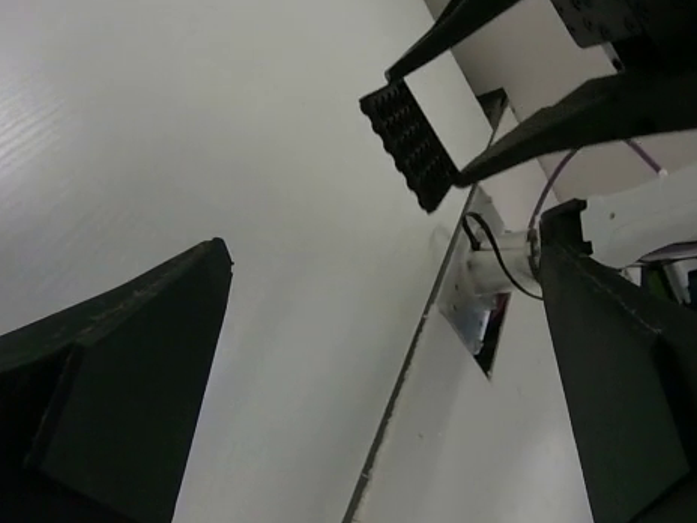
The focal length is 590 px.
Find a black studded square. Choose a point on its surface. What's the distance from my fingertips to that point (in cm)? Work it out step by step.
Where the fingertips would meet: at (381, 254), depth ~ 14.9 cm
Black studded square: at (410, 142), depth ~ 22.3 cm
Forward = object depth - fingertip depth = 22.3 - 14.9 = 7.4 cm
Right of the fingertips ~ 0.8 cm
Down from the fingertips ~ -3.3 cm
Total distance = sqrt(forward**2 + right**2 + down**2) = sqrt(7.4**2 + 0.8**2 + (-3.3)**2) = 8.1 cm
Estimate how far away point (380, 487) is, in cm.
47.5
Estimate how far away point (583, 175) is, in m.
0.947
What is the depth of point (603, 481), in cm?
10.3
